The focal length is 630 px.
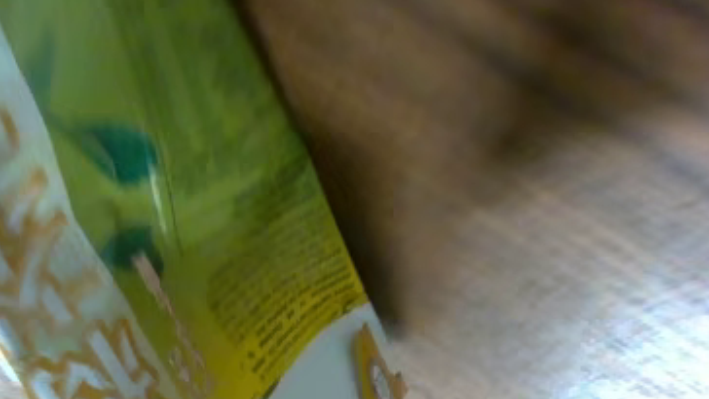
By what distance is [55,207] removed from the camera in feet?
0.27

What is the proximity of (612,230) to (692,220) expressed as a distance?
0.01 meters

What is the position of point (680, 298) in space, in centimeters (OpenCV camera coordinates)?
(5.4, 1.7, 11.4)

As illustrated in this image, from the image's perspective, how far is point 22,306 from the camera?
0.08 m

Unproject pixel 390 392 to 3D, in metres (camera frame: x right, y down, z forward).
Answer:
(0.007, 0.038, 0.124)

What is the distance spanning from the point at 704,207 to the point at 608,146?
0.02m

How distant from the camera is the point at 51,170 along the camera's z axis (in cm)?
8.1

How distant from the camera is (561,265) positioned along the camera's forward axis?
4.68 inches

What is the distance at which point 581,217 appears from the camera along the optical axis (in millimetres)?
114

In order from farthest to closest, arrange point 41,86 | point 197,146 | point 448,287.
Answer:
point 448,287, point 197,146, point 41,86

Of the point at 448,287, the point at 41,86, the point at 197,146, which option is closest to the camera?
the point at 41,86

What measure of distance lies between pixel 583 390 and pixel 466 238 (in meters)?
0.04

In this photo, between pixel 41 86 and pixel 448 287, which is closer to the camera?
pixel 41 86

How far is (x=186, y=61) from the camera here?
103 millimetres

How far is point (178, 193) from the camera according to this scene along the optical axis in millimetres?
99

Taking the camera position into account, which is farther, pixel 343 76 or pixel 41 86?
pixel 343 76

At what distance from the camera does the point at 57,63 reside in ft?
0.27

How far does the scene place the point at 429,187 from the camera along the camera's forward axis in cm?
12.1

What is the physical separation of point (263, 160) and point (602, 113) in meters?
0.06

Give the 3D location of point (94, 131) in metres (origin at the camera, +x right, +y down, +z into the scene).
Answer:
(-0.037, -0.010, 0.087)

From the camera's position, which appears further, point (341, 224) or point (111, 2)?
point (341, 224)

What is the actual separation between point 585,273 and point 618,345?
16mm

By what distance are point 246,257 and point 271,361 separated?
0.060 ft
